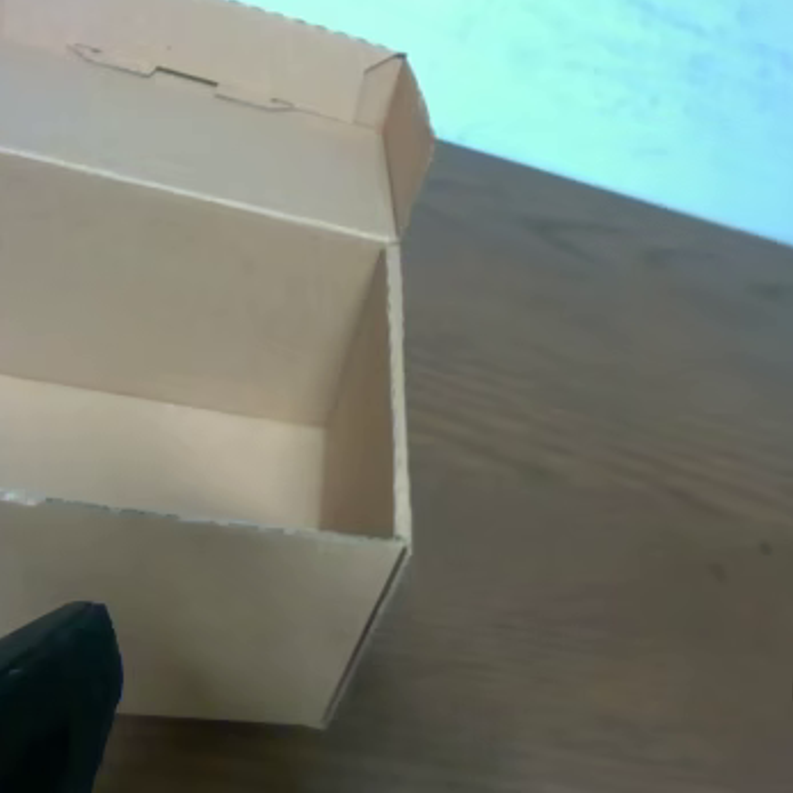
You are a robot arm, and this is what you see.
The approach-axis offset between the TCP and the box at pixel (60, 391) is 7.5 in.
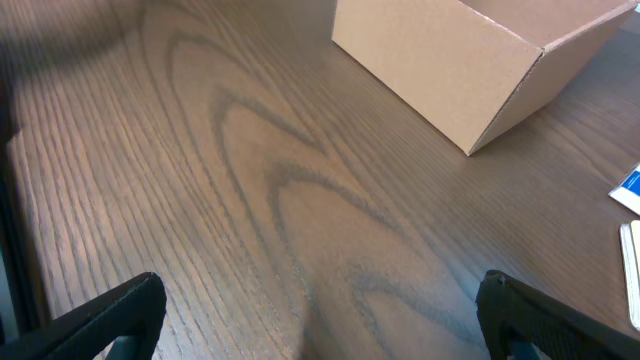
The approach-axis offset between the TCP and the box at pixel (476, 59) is 6.6 in.
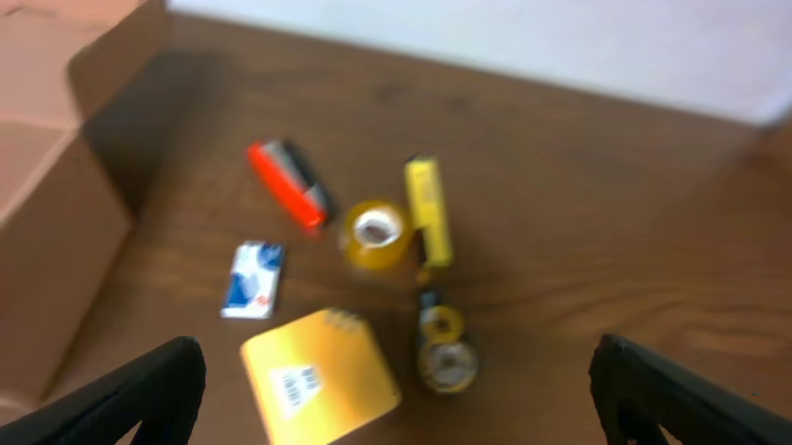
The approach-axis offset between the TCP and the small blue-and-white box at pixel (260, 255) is 7.4 in.
